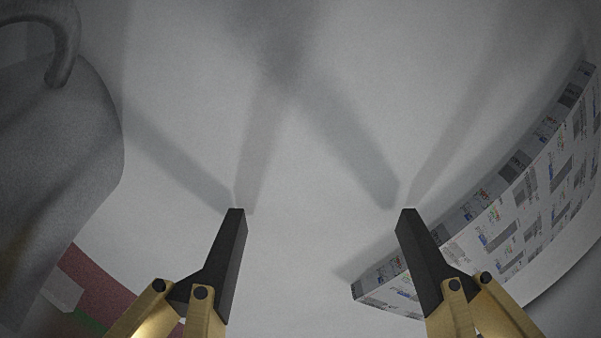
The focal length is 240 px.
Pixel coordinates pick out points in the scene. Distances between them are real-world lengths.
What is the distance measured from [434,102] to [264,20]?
0.067 meters

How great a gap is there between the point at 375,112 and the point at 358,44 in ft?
0.080

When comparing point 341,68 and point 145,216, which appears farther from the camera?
point 145,216

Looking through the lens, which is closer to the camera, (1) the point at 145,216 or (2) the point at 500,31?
(2) the point at 500,31

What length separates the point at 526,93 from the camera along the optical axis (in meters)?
0.071

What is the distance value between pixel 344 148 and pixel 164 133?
7.0 centimetres

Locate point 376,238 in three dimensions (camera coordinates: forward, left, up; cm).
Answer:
(11.2, -3.8, -3.5)

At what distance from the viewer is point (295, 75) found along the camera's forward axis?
0.073m

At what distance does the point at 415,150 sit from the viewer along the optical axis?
87 mm

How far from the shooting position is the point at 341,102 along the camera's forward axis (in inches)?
3.05

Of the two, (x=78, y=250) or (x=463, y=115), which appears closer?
(x=463, y=115)

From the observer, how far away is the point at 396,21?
0.205 feet

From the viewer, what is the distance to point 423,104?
0.077 m

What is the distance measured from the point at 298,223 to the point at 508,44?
125mm

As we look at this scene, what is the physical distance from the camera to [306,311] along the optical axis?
0.154 metres

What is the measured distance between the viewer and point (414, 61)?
2.73 inches

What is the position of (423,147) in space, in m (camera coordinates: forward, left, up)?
(0.087, -0.049, 0.009)

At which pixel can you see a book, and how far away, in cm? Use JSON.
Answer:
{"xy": [511, 203], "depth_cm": 9.1}
